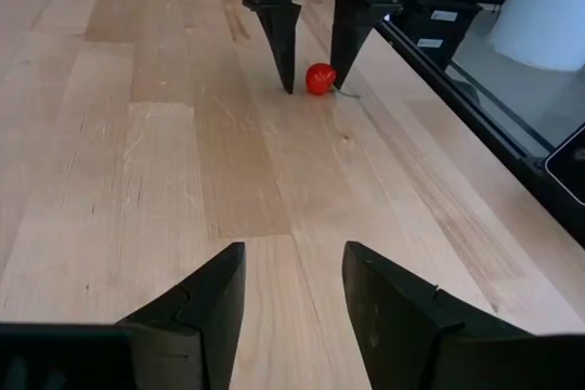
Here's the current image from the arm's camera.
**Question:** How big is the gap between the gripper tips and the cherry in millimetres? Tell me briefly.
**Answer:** The distance separating the cherry from the fingertips is 223 millimeters.

